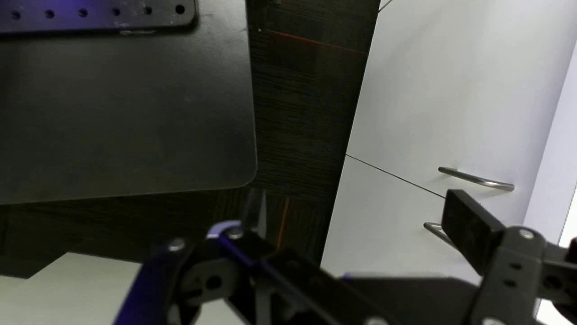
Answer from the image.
- The door at column 373, row 226 is how far from the camera? Answer in inches. Tell me briefly.
- It's roughly 27.7 in from the lens.
- Give the 3D distance separating the point at column 330, row 15 and the door at column 373, row 226. Answer in inches. Tell me briefly.
- About 31.6 in, straight-line.
- distance camera the point at column 67, row 191
Answer in inches. Tell me briefly.
- 12.3 in.
- what is distance of the point at column 246, row 102 to the camera
Answer in inches. Tell me briefly.
- The depth is 12.6 in.
